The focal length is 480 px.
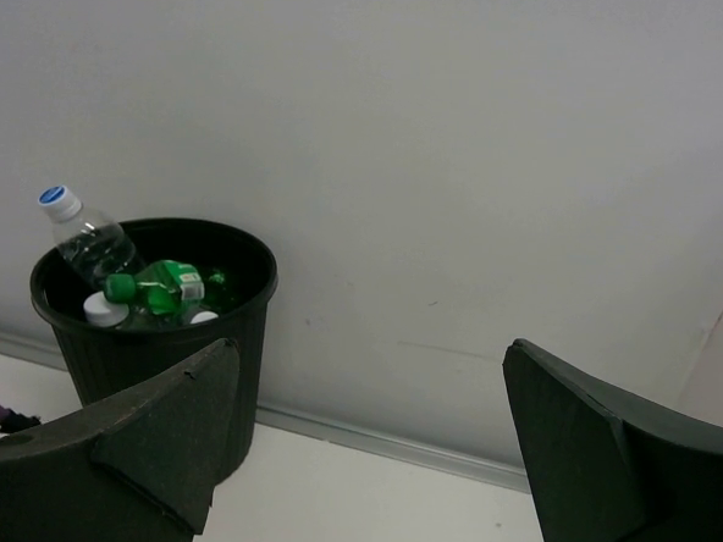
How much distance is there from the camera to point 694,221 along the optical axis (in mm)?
502

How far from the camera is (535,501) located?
121 mm

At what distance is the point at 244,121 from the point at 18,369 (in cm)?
51.3

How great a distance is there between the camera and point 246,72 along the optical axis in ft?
1.804

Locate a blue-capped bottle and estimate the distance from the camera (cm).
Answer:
[84, 232], 49.5 cm

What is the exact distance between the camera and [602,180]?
0.507m

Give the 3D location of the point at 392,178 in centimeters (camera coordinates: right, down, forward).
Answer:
(3.7, -10.8, 56.4)

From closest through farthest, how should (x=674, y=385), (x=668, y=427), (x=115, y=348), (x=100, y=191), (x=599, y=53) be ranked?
(x=668, y=427)
(x=115, y=348)
(x=599, y=53)
(x=674, y=385)
(x=100, y=191)

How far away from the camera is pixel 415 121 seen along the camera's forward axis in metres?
0.529

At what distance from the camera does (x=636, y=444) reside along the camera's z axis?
2.90 inches

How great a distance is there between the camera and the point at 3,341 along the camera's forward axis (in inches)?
31.00

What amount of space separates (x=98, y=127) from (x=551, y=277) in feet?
1.966

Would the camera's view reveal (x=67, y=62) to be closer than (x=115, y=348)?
No

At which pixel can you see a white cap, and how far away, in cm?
(104, 309), 49.7 cm

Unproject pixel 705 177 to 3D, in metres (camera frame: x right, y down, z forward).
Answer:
(0.356, -0.097, 0.481)

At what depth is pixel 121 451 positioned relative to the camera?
80mm

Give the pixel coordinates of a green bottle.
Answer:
[165, 288]

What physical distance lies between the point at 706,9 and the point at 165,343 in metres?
0.570

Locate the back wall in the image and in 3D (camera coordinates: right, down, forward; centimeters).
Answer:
[469,128], at (11.7, -15.4, 51.9)

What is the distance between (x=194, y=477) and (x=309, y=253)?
527mm

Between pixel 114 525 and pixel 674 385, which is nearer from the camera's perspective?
pixel 114 525
